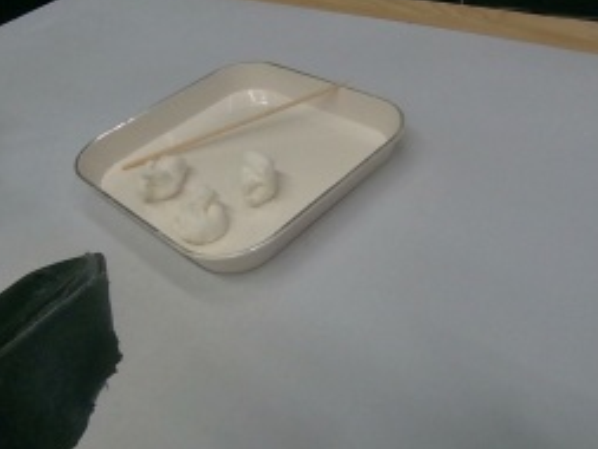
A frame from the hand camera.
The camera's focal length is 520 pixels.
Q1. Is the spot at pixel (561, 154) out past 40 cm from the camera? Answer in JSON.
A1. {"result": false}

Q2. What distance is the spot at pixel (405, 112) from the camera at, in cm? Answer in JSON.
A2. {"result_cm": 32.4}

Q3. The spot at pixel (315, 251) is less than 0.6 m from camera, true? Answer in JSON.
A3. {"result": true}

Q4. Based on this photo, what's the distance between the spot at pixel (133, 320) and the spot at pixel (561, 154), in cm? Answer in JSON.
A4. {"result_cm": 23.2}

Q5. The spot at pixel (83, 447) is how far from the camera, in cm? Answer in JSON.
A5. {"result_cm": 18.7}

